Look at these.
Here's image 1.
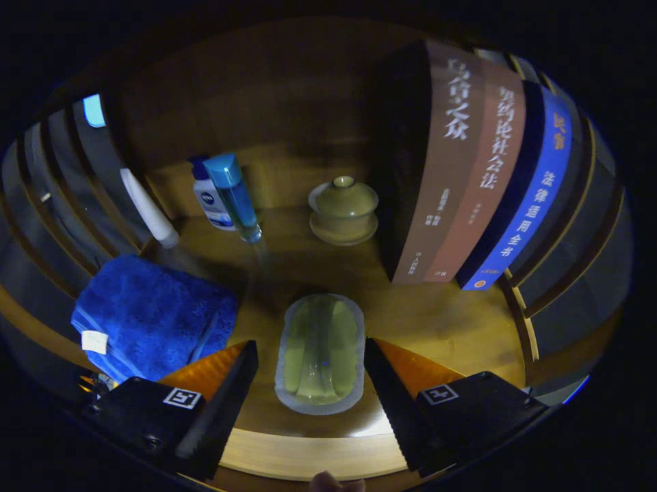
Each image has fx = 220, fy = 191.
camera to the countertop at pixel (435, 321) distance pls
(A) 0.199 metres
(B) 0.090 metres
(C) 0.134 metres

A

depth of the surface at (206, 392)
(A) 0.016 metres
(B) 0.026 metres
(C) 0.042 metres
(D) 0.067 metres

D

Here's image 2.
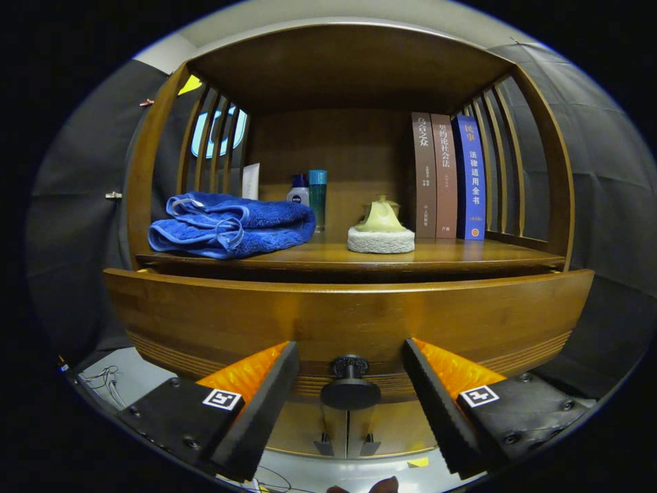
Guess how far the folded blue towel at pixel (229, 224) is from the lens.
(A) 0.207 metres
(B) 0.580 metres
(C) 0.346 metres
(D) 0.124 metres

A

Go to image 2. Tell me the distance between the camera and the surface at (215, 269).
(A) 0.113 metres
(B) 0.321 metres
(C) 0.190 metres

C

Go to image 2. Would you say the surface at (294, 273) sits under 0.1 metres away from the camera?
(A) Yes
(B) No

B

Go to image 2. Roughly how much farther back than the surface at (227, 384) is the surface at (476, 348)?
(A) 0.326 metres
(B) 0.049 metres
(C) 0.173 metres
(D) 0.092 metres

B

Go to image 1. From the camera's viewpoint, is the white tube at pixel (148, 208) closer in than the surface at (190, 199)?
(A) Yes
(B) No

A

